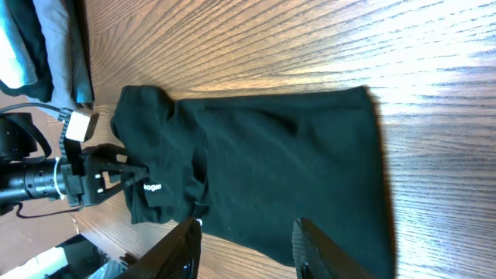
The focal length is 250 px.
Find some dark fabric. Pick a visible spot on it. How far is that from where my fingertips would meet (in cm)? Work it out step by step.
Where the fingertips would meet: at (245, 230), depth ≈ 9.5 cm
Dark fabric: at (271, 158), depth ≈ 25.7 cm
Forward = object depth - fingertip depth = 25.7 - 9.5 = 16.2 cm
Right of the fingertips ≈ 2.7 cm
Down from the fingertips ≈ -1.4 cm
Straight-line distance = sqrt(forward^2 + right^2 + down^2) = sqrt(16.2^2 + 2.7^2 + (-1.4)^2) = 16.5 cm
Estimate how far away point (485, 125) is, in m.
0.157
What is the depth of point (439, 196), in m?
0.181
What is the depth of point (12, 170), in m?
0.340
